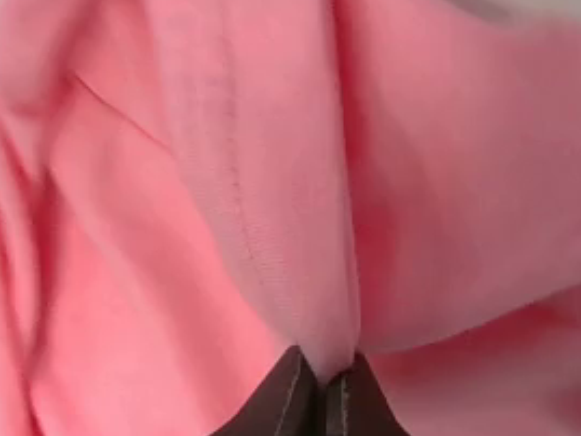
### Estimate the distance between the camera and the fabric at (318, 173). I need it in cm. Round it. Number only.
18

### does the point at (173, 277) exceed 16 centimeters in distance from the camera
Yes

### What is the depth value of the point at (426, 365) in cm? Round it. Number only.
18

